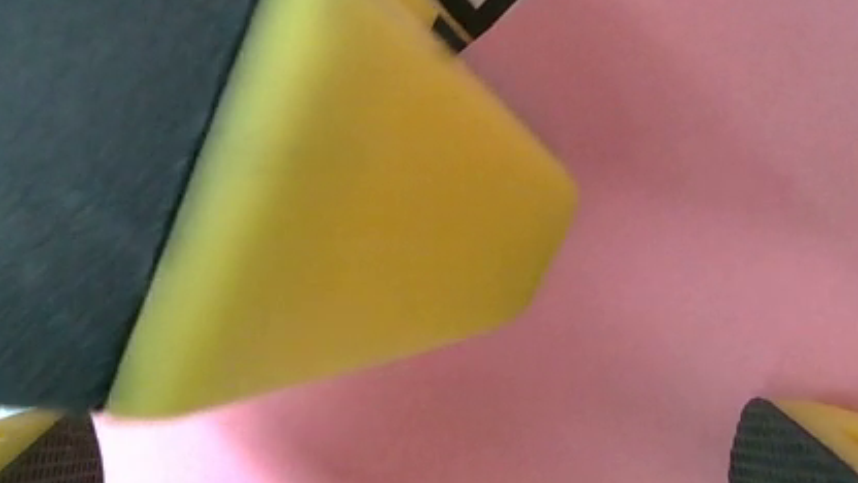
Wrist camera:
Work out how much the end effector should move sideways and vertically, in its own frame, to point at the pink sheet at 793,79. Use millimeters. It's 45 mm right and 36 mm up in the gripper's frame.
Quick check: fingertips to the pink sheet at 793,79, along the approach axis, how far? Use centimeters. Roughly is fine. 2 cm in the pointing direction.
